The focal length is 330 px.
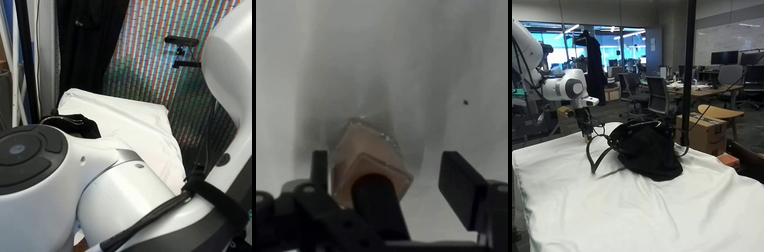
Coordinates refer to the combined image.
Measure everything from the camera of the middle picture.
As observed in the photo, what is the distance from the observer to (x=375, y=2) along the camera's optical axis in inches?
6.02

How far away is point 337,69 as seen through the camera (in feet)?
0.53

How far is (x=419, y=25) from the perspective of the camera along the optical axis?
160 mm

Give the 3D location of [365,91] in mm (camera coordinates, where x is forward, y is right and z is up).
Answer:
(168, -9, 18)

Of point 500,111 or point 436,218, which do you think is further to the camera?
point 436,218

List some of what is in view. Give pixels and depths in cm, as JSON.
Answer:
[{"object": "round black cap", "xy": [379, 206], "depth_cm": 11.7}]

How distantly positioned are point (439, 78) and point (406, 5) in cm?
4.0

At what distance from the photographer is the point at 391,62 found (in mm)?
165

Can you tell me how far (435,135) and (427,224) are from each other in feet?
0.19

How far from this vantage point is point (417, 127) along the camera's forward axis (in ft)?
0.59

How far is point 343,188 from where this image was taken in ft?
0.44

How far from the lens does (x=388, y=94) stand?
0.561 feet

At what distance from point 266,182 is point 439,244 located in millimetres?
115

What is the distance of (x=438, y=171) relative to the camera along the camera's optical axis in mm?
192

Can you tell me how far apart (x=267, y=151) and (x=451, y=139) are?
10.0cm

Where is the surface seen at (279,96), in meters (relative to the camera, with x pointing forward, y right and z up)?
(0.163, -0.053, 0.015)

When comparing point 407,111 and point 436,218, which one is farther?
point 436,218

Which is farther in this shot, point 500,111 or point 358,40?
point 500,111
